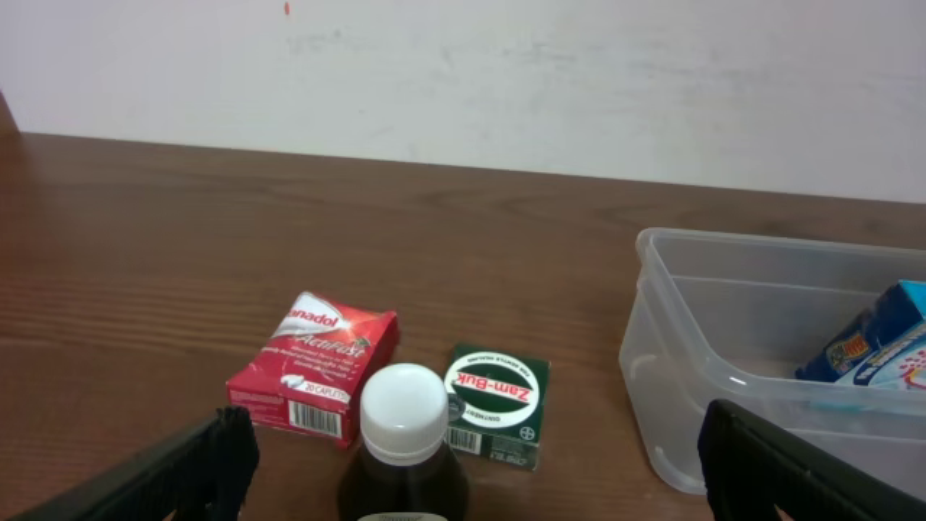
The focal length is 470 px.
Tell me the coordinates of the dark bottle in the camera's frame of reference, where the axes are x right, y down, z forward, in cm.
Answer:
(-2.2, 7.8, 16.4)
